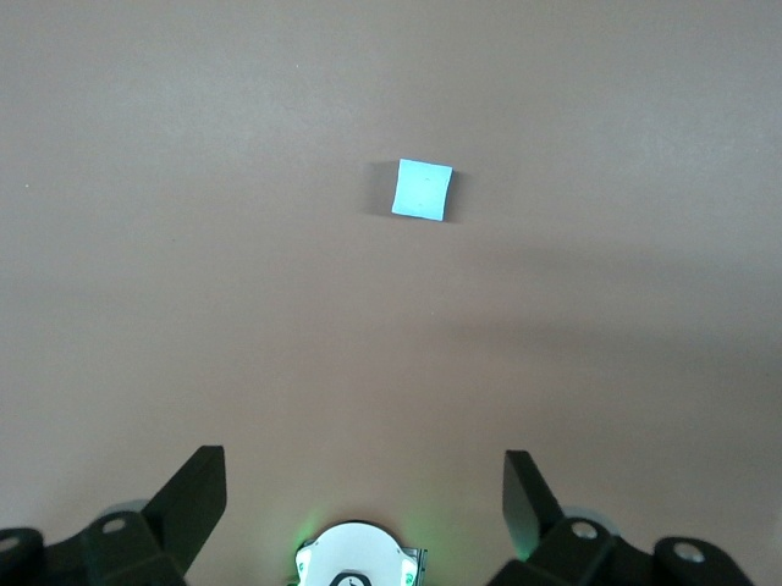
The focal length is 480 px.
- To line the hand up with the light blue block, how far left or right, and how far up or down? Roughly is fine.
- Right 41 millimetres; up 159 millimetres
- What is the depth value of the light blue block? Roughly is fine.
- 539 millimetres
